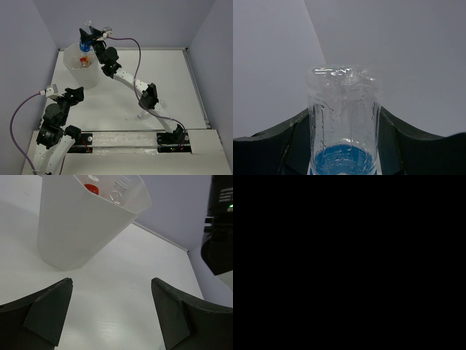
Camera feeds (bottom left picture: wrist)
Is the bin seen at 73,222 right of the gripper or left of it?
left
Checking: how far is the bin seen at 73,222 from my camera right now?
approx. 24.8 centimetres
